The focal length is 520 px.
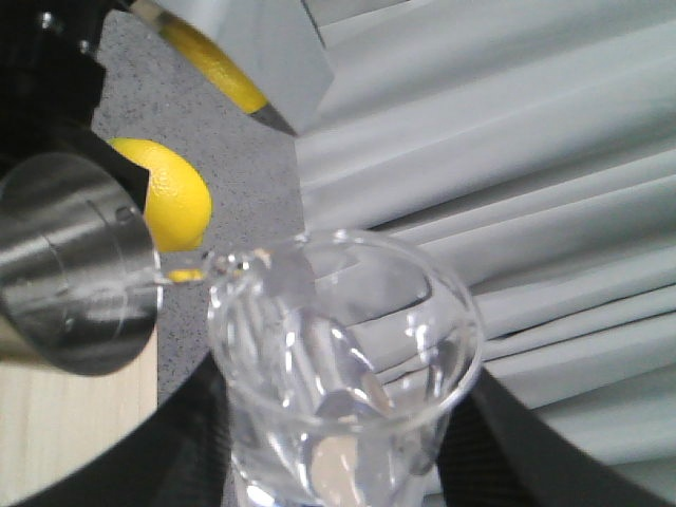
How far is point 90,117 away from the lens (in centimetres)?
13.0

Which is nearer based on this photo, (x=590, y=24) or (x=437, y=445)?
(x=437, y=445)

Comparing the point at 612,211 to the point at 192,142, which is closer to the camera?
the point at 192,142

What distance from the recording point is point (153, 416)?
0.084 meters

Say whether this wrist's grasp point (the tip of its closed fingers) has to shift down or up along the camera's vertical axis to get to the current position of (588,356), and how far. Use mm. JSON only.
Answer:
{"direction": "down", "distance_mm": 89}

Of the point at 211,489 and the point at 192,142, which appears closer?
the point at 211,489

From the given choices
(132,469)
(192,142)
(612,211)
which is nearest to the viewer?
(132,469)

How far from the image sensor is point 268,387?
0.116 m

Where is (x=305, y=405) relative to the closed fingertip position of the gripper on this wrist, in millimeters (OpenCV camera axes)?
(-9, 7, 7)

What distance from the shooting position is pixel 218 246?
0.519 metres

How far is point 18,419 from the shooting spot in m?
0.263

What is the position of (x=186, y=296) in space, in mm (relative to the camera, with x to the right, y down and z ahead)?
(-134, 47, 448)

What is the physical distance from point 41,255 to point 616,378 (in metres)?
0.585

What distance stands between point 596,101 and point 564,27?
141 millimetres

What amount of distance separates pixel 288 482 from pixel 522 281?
59.0 cm

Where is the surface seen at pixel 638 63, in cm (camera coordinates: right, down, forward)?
(36.9, -22.2, 64.9)

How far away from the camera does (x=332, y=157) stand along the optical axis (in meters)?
0.789

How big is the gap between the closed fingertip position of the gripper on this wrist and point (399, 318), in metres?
0.019

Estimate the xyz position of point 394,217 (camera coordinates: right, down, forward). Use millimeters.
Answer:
(73, -35, 716)

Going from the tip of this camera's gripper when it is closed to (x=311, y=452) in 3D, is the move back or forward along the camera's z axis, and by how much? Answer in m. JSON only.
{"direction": "back", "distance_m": 0.028}

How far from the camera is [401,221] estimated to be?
721 mm

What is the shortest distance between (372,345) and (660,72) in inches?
25.99

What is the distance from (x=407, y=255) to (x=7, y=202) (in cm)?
8.5

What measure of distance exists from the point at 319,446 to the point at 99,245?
0.257ft

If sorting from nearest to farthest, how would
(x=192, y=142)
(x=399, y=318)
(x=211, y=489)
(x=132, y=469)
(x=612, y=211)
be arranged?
(x=132, y=469) < (x=211, y=489) < (x=399, y=318) < (x=192, y=142) < (x=612, y=211)

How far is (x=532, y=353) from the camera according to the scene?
57.8 centimetres

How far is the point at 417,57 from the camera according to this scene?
2.501 feet
